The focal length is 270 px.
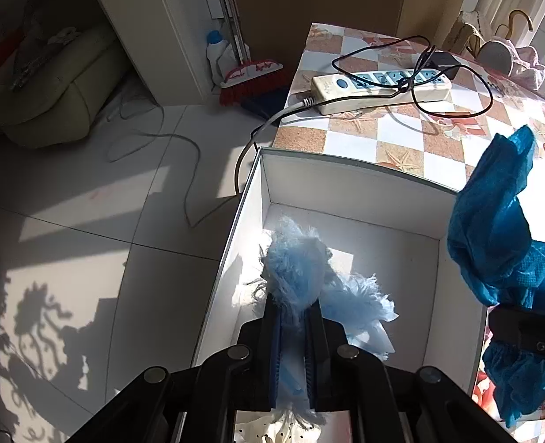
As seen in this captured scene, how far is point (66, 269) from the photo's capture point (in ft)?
3.058

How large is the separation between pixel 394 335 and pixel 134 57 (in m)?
1.265

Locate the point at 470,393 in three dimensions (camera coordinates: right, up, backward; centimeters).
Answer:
(14.1, -12.4, -12.7)

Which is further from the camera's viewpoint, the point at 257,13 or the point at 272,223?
the point at 257,13

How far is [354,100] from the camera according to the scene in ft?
1.074

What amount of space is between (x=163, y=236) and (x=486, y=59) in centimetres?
116.0

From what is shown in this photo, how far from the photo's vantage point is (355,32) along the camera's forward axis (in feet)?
1.375

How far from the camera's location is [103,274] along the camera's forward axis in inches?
35.51

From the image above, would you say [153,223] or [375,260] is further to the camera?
[153,223]

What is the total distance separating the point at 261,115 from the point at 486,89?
842 millimetres

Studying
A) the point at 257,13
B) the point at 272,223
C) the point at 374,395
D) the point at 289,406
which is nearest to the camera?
the point at 374,395

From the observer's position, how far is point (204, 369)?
0.069 metres

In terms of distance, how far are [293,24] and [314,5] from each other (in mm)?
132

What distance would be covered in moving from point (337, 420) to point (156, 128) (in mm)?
1265

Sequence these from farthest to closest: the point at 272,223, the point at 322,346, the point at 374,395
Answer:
the point at 272,223
the point at 322,346
the point at 374,395

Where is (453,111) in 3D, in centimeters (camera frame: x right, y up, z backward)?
(28.5, 18.1, -33.8)

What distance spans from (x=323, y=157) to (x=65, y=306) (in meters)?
1.215

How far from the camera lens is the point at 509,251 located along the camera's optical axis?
0.223 ft

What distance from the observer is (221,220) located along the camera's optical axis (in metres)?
0.918

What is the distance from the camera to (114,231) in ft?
3.152

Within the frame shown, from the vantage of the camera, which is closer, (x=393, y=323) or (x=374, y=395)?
(x=374, y=395)

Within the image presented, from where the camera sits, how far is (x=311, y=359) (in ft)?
0.257

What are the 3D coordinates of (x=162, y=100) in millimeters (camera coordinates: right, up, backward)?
(-537, 585, -1141)
